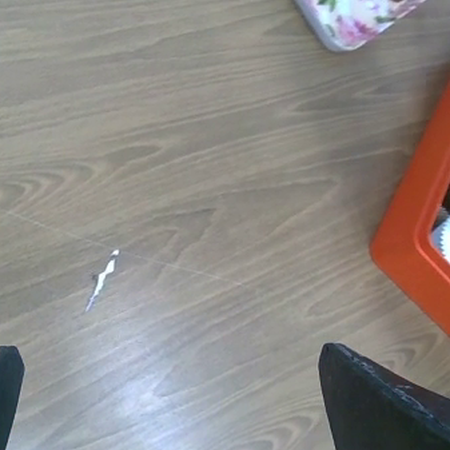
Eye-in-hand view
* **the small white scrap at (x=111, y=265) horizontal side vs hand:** left
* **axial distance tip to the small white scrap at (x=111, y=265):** 165 mm
